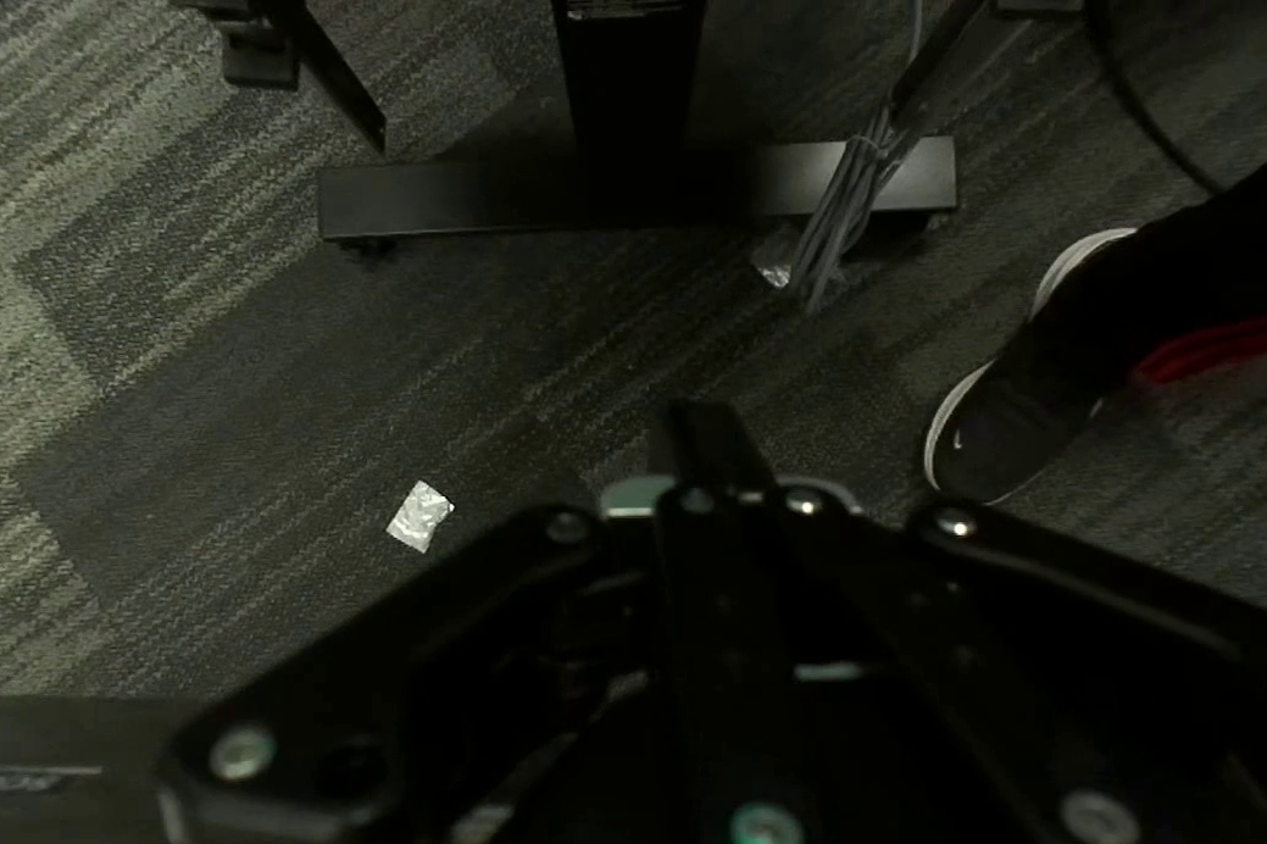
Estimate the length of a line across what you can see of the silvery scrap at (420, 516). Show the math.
Real span ≈ 6.7 cm
Edges: (403, 543), (437, 491)
Span in the image = sqrt((437 - 403)^2 + (543 - 491)^2) = 62 px
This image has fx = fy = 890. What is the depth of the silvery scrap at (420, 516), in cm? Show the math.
Distance = focal length * real span / span in the image = 890 * 6.7 / 62 = 96.2 cm
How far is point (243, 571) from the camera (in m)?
0.964
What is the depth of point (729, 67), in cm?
92.5
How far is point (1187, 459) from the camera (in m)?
0.890
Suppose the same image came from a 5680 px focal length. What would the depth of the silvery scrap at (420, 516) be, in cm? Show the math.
Distance = focal length * real span / span in the image = 5680 * 6.7 / 62 = 613.8 cm
